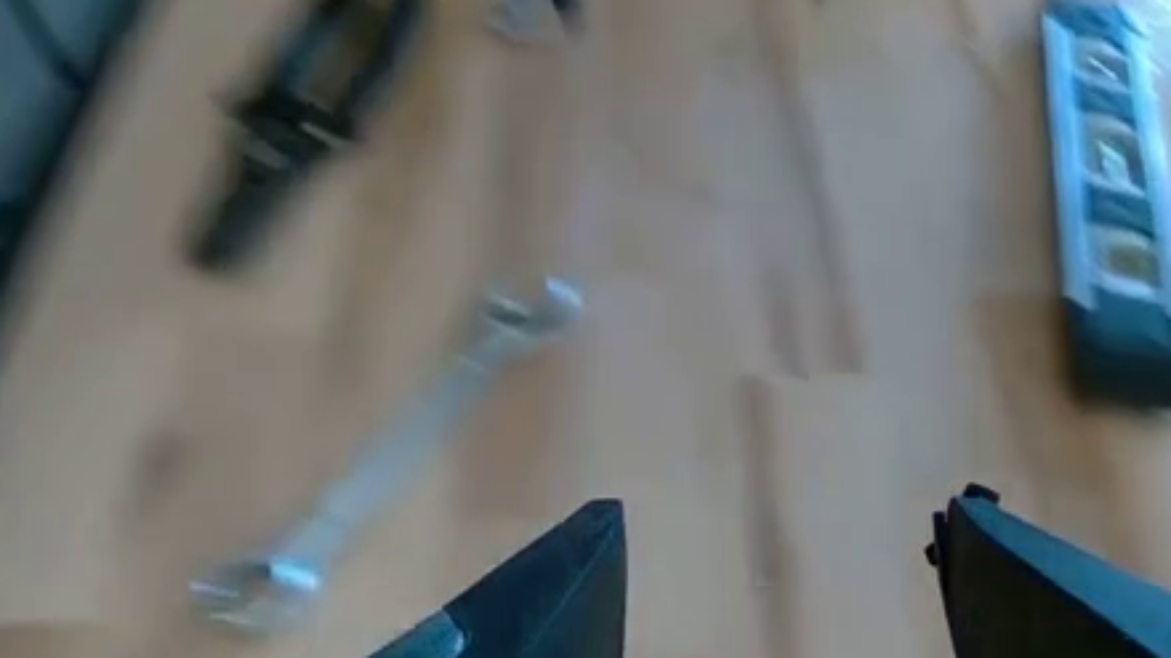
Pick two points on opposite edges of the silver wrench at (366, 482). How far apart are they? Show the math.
Actual size ≈ 14.4 cm
Edge pixels: (221, 622), (570, 286)
Size in pixels = √((570 − 221)² + (622 − 286)²) = 484 px
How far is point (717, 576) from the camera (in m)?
0.24
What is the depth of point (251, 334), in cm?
27.5
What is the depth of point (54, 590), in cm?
22.6
